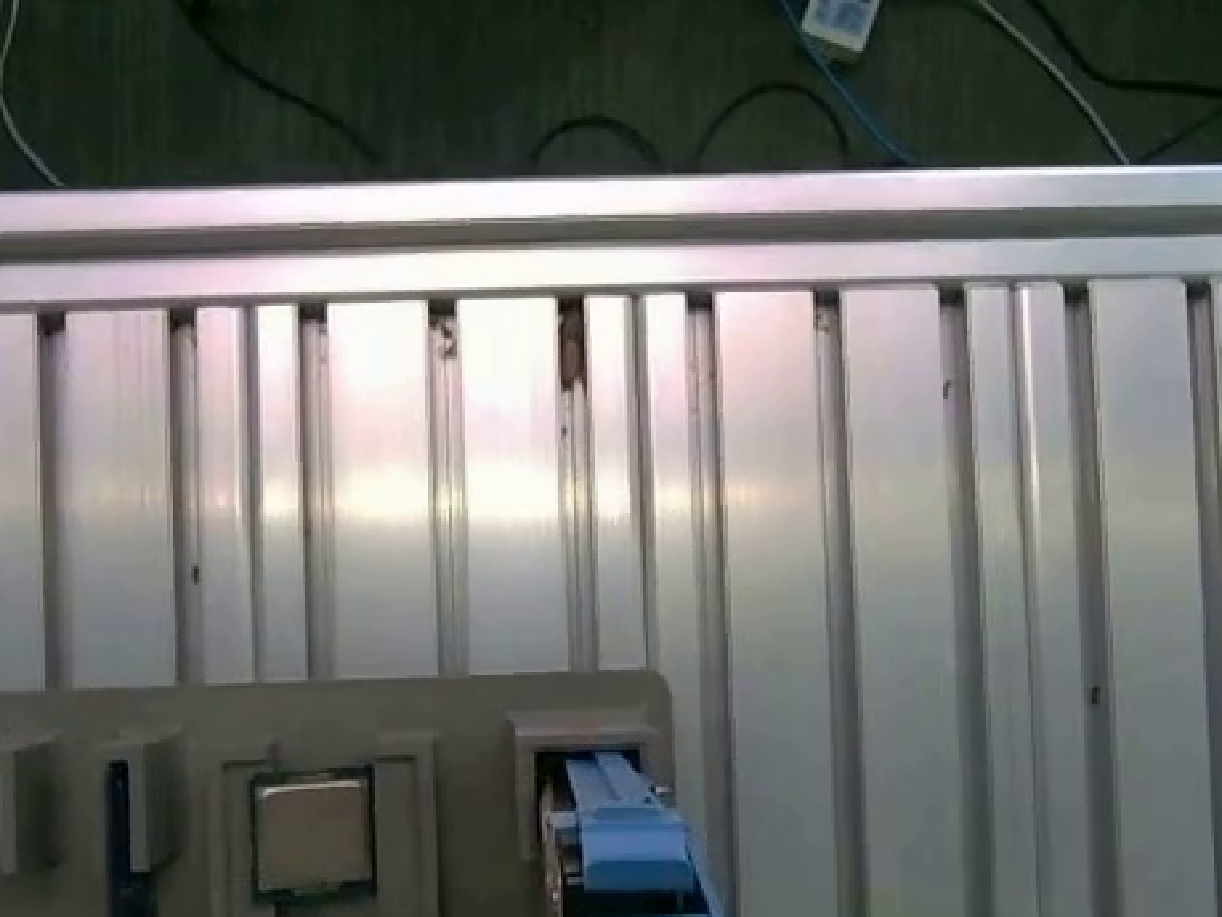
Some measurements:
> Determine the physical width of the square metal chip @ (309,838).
approximately 0.033m
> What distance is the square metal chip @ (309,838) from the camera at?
approximately 0.302m
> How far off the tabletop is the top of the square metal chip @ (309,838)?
approximately 0.021m
